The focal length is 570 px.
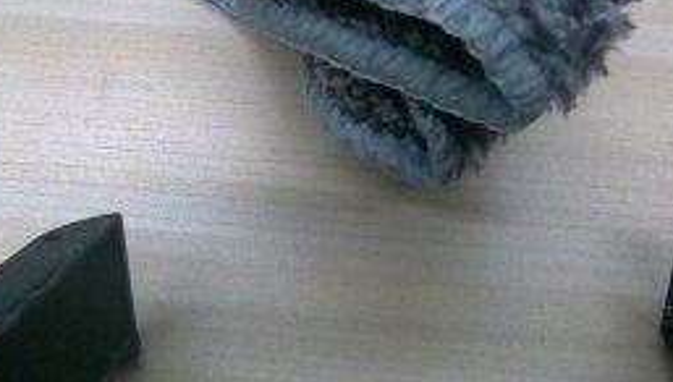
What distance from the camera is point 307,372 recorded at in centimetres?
9.5

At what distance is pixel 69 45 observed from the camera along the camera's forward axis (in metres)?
0.129

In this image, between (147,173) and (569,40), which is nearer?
(569,40)

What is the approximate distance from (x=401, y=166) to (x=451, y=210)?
0.022m

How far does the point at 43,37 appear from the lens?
131 millimetres

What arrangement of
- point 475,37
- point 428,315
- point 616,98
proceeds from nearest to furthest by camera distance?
point 475,37
point 428,315
point 616,98

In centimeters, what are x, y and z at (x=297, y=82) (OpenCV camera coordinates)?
(-0.8, -2.4, 12.4)

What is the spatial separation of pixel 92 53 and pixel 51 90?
1.2 centimetres

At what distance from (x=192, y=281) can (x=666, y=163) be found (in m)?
0.097

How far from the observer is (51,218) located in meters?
0.109

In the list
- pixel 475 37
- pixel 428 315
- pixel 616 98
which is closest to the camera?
pixel 475 37

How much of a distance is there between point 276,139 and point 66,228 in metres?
0.048

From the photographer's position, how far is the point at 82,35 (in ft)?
0.429

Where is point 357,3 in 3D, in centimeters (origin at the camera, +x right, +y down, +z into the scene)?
(0.3, -2.5, 7.7)

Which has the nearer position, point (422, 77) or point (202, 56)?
point (422, 77)

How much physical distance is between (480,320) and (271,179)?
1.88 inches

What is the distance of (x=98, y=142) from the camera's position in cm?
11.7

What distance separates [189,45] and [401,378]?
8.5 cm

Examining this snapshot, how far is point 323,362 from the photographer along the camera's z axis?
96mm

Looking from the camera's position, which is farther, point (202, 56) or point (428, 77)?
point (202, 56)

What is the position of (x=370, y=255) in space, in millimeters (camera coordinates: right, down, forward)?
(6, 12, 105)

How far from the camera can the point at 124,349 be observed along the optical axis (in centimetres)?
9.1

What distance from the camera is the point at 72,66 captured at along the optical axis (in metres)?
0.126
